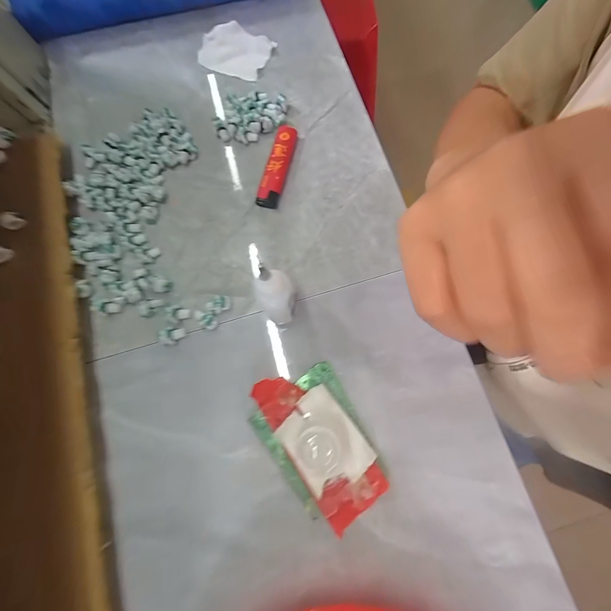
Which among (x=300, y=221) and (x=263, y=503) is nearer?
(x=263, y=503)

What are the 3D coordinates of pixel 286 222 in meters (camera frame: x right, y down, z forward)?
(-0.015, -0.072, 0.258)

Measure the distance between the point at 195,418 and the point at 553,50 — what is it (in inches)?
14.26

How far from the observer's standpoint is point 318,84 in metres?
0.289

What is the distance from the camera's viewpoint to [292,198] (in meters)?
0.261

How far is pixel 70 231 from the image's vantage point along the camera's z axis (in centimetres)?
25.9

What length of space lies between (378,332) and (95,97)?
356 millimetres

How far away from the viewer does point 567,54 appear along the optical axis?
186mm

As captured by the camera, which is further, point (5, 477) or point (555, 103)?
point (5, 477)

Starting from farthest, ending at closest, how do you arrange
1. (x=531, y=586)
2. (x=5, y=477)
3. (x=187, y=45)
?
(x=187, y=45), (x=5, y=477), (x=531, y=586)

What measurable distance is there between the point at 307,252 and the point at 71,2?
34.2 centimetres

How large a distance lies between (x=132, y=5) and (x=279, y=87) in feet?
0.584

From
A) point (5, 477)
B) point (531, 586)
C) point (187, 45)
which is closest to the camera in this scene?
point (531, 586)

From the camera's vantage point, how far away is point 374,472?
21.1cm

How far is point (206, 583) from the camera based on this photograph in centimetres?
21.0

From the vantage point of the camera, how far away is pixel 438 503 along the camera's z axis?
0.209m

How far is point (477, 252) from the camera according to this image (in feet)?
0.287

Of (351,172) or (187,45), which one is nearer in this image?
(351,172)

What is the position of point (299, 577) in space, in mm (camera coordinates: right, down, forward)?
(-3, 174, 208)

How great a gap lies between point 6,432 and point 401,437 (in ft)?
0.921

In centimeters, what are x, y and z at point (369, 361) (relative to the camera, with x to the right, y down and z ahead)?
(4.9, 4.1, 23.1)

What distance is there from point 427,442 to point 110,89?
42.8 cm

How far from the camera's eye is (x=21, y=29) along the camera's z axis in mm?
292
